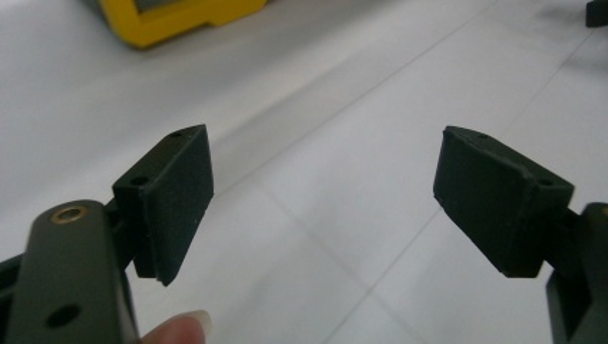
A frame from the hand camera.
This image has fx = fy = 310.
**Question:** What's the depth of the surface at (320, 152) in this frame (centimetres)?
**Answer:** ~20.1 centimetres

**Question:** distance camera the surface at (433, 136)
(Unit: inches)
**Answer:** ~8.6 inches

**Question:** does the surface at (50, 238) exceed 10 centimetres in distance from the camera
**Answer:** nope

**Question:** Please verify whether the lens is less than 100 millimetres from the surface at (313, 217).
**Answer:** nope

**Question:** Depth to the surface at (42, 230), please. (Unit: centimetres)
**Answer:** ~6.4 centimetres

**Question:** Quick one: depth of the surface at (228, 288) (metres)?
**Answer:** ~0.149 metres

